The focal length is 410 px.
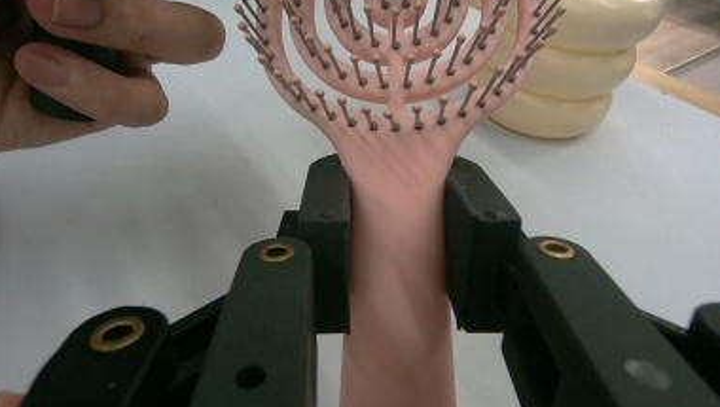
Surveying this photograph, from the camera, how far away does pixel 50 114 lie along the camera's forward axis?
156 mm

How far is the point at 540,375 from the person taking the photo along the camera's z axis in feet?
0.23

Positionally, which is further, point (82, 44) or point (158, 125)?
point (158, 125)

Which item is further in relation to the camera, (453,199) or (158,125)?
(158,125)

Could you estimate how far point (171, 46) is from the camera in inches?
5.85

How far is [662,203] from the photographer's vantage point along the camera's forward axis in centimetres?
25.5

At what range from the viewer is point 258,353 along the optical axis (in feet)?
0.17

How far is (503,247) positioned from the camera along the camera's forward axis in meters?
0.08

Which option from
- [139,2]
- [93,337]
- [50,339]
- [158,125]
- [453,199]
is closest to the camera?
[93,337]

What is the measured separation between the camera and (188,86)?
312 mm

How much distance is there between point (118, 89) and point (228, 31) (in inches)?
10.51

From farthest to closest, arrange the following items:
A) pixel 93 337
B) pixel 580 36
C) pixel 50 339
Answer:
pixel 580 36
pixel 50 339
pixel 93 337

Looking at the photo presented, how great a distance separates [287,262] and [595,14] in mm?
241

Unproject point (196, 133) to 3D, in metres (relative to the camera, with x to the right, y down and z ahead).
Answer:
(-0.108, -0.046, 0.272)

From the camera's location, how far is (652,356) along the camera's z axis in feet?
0.17

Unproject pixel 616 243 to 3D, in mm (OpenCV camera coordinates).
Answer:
(143, 22, 228)

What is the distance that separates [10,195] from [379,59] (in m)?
0.23

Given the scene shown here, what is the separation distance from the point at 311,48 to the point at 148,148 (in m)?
0.20

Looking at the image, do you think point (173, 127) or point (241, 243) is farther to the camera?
point (173, 127)

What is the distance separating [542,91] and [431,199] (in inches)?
8.38

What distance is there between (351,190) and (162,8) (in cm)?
10.3

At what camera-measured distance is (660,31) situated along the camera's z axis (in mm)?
2522

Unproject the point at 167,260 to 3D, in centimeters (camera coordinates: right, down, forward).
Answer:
(-9.3, 2.8, 20.0)
